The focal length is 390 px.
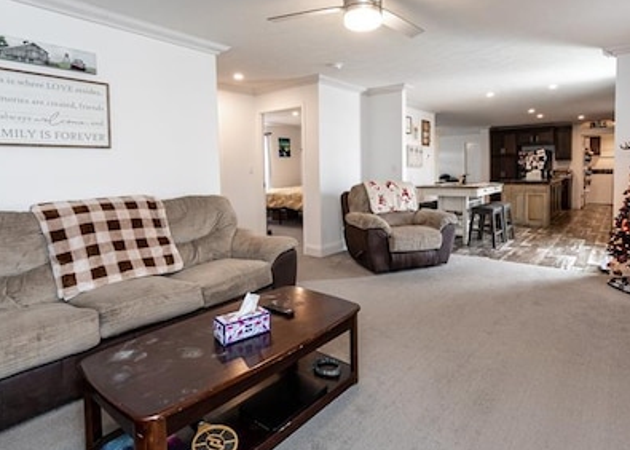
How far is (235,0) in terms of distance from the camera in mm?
2461

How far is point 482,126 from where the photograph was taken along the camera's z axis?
385 inches

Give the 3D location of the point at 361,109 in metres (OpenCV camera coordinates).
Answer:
(0.70, -1.78, 5.70)

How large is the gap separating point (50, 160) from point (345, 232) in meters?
3.18

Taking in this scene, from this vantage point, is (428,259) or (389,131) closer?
(428,259)

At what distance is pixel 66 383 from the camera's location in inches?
80.0

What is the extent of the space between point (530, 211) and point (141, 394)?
23.9ft

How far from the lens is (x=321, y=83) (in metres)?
4.74

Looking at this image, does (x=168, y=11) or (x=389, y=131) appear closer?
(x=168, y=11)

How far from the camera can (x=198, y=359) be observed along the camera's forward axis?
1610 millimetres

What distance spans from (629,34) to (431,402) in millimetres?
3474

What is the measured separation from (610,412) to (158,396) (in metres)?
1.98

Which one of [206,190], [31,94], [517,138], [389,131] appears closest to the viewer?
[31,94]

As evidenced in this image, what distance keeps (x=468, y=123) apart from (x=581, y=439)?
879 cm

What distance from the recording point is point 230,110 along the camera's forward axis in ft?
17.7

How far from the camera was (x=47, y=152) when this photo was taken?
8.68ft

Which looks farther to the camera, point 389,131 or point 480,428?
point 389,131

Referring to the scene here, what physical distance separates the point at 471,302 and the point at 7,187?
3.49m

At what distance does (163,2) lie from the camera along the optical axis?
252cm

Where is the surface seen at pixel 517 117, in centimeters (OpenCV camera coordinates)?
(450, -244, 830)

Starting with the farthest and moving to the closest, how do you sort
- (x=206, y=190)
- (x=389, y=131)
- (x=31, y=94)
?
(x=389, y=131) > (x=206, y=190) > (x=31, y=94)

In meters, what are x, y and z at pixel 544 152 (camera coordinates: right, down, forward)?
(5.53, -1.80, 9.08)

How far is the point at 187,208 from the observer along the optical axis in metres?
3.22
